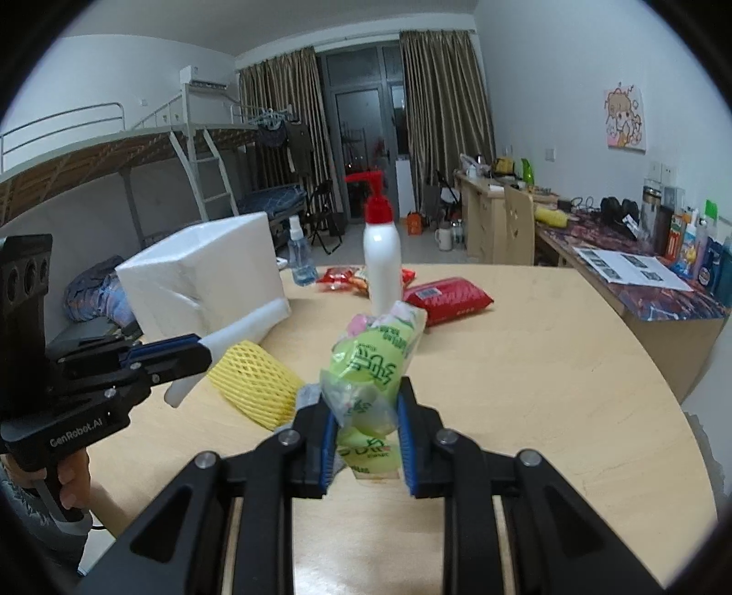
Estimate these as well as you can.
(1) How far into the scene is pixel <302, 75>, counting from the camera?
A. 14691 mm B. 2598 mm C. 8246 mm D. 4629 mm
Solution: B
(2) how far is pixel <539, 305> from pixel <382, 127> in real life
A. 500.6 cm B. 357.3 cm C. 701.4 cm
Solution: B
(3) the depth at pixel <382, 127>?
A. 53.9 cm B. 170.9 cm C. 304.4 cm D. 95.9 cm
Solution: C
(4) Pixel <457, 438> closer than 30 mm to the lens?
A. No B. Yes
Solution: A
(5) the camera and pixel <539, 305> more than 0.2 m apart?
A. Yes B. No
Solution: A
